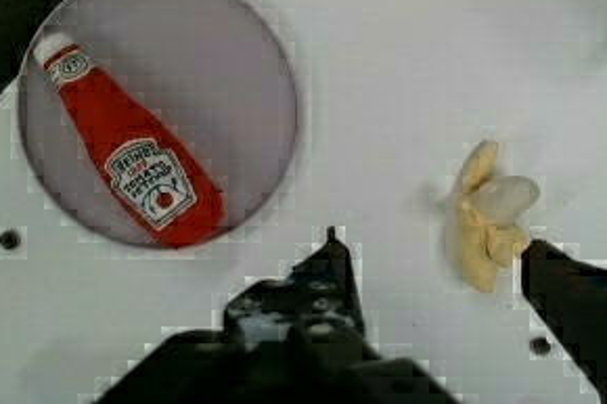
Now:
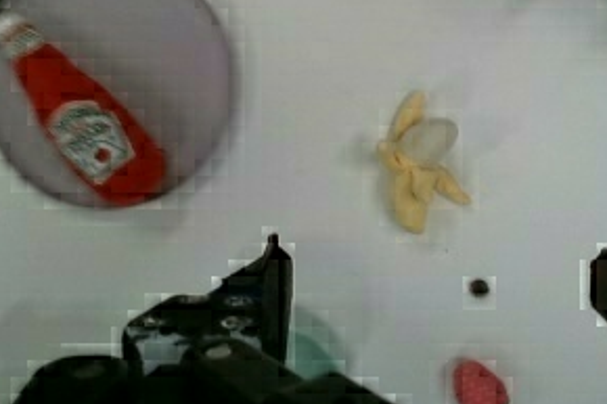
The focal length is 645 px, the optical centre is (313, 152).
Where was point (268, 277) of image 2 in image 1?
on the gripper
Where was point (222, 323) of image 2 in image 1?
on the gripper
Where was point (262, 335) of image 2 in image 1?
on the gripper
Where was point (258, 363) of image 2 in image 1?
on the gripper
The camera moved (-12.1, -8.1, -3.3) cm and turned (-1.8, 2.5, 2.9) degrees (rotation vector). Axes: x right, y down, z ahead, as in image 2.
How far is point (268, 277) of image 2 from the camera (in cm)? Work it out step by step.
Same point in image 1: it moves with the camera, so can't triangulate
Estimated depth ≈ 13.7 cm
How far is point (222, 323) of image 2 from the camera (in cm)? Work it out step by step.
Same point in image 1: it moves with the camera, so can't triangulate
Estimated depth ≈ 12.0 cm
